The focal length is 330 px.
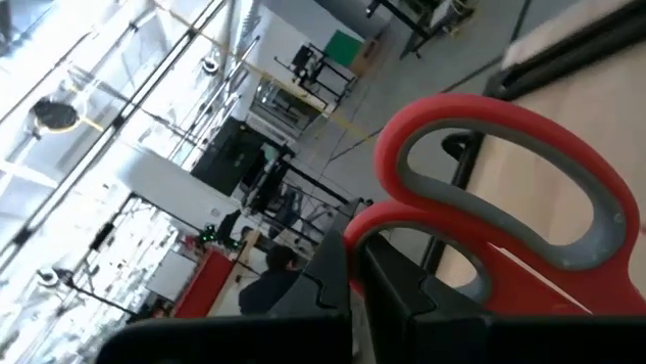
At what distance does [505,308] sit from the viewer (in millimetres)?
91

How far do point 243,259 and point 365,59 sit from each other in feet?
13.780

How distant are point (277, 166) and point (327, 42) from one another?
329.1 cm

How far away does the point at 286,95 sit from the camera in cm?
476.9

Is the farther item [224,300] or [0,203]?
[0,203]

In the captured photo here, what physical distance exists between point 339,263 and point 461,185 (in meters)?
0.522

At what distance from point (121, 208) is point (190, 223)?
2.398ft

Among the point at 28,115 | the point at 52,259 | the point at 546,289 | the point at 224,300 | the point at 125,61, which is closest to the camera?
the point at 546,289

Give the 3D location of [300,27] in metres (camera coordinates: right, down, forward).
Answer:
(-0.353, -2.423, 5.193)

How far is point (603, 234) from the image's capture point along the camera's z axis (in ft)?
0.258

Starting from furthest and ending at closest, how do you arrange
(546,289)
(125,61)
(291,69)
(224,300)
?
(291,69), (125,61), (224,300), (546,289)

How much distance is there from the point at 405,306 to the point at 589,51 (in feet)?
1.829

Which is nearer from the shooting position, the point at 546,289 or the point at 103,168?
the point at 546,289

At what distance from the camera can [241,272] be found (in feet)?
7.954

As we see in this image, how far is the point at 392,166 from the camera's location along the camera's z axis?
0.267 feet

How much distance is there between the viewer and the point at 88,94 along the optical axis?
347.9 cm

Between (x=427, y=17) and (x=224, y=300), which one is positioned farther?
(x=427, y=17)

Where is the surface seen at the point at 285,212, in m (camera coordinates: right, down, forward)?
(-0.372, 0.298, 3.260)

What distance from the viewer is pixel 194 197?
3.475 metres

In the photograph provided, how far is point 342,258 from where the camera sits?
8.4 centimetres

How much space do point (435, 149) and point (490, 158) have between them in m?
2.171

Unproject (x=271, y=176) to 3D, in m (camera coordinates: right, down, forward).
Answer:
(-0.435, -0.047, 2.823)

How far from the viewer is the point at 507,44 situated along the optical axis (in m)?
2.433
